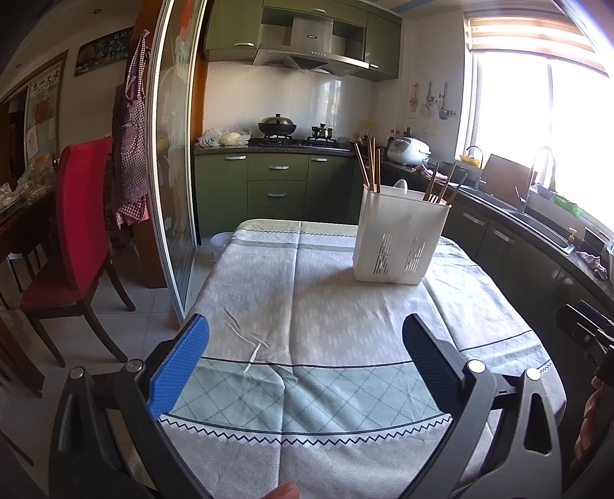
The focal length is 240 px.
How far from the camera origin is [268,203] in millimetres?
1832

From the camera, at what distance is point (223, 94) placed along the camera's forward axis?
5.597 feet

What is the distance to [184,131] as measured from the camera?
120.9 centimetres

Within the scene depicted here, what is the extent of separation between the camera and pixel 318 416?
19.1 cm

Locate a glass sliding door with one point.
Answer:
[172, 172]

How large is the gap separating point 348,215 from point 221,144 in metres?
1.240

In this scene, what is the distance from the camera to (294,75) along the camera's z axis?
1.787 m

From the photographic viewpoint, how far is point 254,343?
26.8cm

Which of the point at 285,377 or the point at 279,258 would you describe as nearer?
the point at 285,377

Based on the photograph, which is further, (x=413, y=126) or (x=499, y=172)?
(x=413, y=126)

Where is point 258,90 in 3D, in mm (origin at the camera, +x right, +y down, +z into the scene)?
(-432, -1478, 1777)

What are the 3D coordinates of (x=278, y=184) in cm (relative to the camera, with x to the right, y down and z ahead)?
(-20.6, -52.2, 176.9)

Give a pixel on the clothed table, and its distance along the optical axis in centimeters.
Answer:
(307, 307), 33.4 centimeters

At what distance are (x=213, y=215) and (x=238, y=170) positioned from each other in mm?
403

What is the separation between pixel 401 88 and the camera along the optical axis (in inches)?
67.24

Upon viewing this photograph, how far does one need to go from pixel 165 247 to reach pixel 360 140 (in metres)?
1.713

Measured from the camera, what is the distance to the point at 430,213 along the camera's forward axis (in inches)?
12.81

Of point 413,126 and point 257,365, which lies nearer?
point 257,365

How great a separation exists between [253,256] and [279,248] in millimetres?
59

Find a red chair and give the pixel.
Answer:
(77, 230)

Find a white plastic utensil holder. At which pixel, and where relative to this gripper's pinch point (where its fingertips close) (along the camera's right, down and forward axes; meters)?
(399, 238), offset (0.149, -0.055, 0.222)
